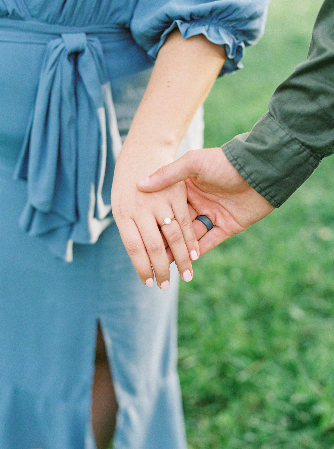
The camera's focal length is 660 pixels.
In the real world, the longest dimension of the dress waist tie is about 28 cm.
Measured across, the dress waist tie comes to 12 cm.
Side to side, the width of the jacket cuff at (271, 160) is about 9 cm.
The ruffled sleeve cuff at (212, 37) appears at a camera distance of 76 cm.
